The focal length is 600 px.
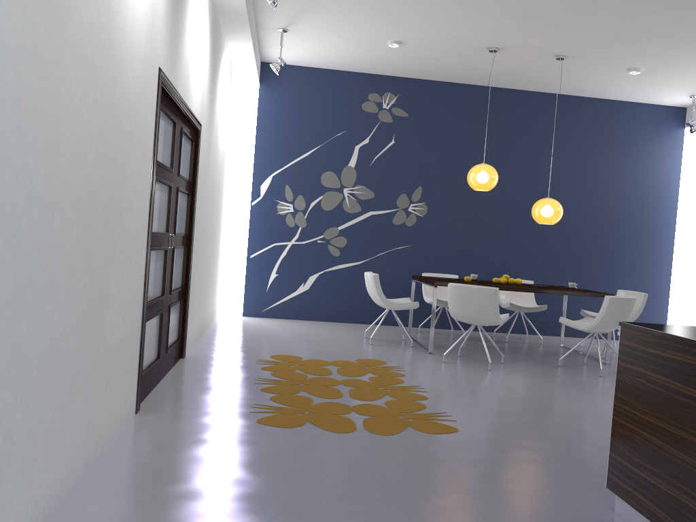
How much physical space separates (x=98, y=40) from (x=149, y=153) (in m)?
1.06

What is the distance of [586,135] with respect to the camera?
874cm

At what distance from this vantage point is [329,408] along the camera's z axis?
158 inches

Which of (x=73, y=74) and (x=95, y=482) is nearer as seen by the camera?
(x=73, y=74)

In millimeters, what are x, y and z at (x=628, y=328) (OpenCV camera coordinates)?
(1244, 300, 2675)

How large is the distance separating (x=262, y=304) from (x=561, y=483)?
19.1ft

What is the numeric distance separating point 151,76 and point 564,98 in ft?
22.6

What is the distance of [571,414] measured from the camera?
4.39 m

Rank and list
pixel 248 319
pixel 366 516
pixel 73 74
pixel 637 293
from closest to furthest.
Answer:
pixel 73 74
pixel 366 516
pixel 637 293
pixel 248 319

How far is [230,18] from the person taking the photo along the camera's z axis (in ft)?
19.1

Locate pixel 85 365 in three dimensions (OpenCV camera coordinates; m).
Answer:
(-1.13, 0.45, 2.60)

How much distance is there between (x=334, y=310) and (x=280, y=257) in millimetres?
1048

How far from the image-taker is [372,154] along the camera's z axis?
8433mm

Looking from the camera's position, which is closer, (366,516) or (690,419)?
(690,419)

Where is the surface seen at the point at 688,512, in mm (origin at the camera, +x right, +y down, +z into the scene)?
(1247, 921, 2210)

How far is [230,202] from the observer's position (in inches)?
334

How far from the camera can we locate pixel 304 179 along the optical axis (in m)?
8.35

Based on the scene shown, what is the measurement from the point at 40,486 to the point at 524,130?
7888 millimetres

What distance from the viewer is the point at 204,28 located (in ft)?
16.7

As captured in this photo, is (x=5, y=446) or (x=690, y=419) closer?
(x=5, y=446)

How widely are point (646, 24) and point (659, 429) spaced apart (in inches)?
195

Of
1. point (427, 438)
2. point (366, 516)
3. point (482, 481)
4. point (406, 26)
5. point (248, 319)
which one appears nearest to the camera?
point (366, 516)

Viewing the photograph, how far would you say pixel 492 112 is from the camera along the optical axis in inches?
338
